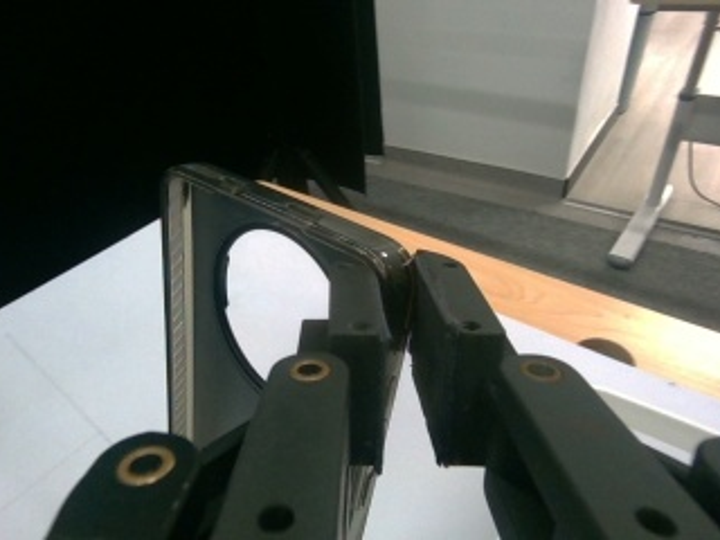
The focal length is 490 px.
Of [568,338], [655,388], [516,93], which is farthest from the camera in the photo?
[516,93]

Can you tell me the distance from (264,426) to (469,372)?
33mm

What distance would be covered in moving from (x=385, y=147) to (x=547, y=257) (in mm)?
889

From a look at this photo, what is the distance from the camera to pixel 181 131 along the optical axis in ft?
4.130

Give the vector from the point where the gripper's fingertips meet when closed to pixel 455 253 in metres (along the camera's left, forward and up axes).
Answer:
(-0.104, 0.457, 0.026)

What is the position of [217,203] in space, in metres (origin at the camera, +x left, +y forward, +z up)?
(0.034, 0.117, 0.016)

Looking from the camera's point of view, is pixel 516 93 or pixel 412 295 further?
pixel 516 93

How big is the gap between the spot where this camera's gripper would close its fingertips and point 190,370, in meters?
0.080

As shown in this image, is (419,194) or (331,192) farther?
(419,194)

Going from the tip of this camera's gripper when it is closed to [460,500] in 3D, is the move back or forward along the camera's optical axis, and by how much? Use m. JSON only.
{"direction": "forward", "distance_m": 0.218}

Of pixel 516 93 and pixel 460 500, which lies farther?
pixel 516 93

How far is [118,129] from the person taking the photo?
1095 mm

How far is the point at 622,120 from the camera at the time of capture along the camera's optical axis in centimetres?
225.2

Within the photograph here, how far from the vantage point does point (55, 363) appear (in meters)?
0.462

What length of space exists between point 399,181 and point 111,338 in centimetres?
160.0

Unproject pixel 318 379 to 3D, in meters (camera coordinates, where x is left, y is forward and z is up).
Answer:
(0.006, 0.065, -0.014)

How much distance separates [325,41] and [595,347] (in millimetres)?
1202

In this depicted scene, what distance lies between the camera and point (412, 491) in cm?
33.7

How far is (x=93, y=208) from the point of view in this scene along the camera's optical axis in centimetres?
108.9

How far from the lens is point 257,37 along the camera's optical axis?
1.407m

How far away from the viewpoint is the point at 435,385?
0.081 m

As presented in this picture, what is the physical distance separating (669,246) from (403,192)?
35.37 inches

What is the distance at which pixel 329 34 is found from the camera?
4.404ft

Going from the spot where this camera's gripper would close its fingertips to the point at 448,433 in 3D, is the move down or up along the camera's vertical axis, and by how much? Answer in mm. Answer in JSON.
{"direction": "down", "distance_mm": 20}

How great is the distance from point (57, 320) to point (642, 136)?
2.314 m

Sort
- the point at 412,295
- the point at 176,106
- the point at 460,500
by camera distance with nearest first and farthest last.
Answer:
the point at 412,295, the point at 460,500, the point at 176,106

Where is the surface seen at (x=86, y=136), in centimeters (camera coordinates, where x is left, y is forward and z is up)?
(58.7, 103.0, 28.8)
